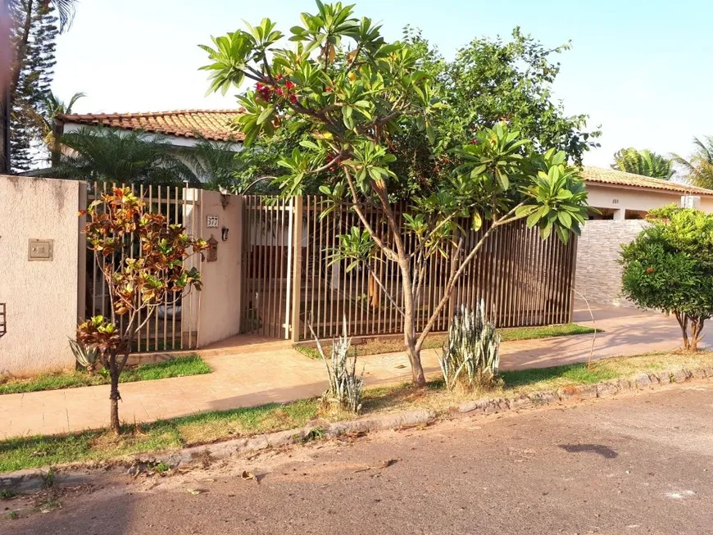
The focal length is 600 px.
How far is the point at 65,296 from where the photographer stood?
23.3 feet

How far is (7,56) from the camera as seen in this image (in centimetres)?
1046

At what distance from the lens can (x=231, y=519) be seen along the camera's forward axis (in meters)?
3.93

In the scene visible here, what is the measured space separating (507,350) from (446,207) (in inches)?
140

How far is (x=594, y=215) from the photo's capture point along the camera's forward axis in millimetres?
22188

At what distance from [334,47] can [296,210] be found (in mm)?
3061

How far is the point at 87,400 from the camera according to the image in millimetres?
6246

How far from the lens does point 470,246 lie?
10953 millimetres

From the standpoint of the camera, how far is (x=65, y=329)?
7141mm

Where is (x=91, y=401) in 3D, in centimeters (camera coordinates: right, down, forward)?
(-274, 139, 620)

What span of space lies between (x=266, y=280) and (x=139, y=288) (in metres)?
4.33

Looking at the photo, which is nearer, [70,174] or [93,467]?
[93,467]

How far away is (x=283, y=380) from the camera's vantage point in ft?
24.0

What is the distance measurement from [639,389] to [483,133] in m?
4.15

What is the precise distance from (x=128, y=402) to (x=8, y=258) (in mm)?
2255

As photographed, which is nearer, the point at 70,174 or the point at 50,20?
the point at 70,174

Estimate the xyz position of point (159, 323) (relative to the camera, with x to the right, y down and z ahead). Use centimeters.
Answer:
(-296, 84, 901)

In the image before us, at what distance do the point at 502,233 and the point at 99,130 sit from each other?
7955mm

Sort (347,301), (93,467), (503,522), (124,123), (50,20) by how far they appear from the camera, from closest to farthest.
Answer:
(503,522) < (93,467) < (347,301) < (124,123) < (50,20)

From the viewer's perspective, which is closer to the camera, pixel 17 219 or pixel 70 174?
pixel 17 219

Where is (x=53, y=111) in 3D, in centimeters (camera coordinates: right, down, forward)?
(-1060, -545, 2102)

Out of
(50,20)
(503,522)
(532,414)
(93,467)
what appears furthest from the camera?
(50,20)

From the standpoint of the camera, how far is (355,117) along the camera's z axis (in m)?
5.88
